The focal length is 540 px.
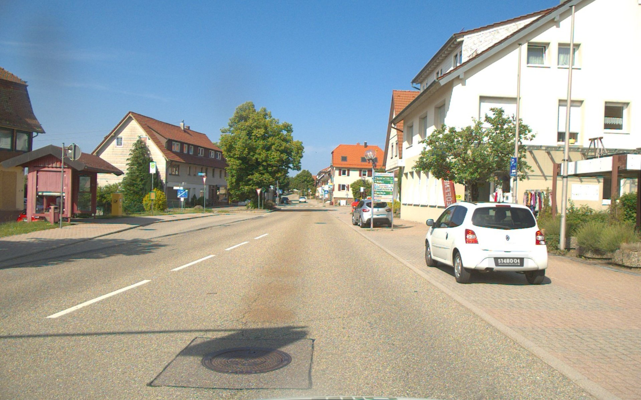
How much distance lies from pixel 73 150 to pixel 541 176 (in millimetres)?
20015

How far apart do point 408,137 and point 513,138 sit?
52.6 ft

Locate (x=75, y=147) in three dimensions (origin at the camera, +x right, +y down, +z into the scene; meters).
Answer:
(-9.78, -1.82, 21.10)

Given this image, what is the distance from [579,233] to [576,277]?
142 inches

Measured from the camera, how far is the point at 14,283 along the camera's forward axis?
9.89 meters

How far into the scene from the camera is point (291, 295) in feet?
28.8

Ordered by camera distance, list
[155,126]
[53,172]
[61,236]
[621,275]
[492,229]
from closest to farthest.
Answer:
[492,229]
[621,275]
[61,236]
[53,172]
[155,126]

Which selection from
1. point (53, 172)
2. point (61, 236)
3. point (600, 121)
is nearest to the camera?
point (61, 236)

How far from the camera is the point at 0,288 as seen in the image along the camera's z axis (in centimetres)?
933

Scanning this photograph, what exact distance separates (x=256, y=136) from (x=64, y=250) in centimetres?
4516

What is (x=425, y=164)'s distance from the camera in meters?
22.5

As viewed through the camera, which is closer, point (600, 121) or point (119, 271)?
point (119, 271)

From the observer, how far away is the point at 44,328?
6365mm

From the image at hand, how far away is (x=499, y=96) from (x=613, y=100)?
5.41 meters

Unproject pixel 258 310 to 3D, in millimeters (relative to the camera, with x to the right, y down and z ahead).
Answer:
(-956, 1534, 7631)

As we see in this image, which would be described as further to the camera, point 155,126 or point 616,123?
point 155,126

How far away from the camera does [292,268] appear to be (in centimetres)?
1203

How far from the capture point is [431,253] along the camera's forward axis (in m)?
12.3

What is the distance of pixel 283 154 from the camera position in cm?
6516

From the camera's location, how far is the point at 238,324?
6.68 m

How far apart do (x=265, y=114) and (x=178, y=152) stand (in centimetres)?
1268

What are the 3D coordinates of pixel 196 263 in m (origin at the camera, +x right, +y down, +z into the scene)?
(-3.11, 1.53, 12.99)

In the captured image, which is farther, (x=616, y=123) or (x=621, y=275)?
(x=616, y=123)
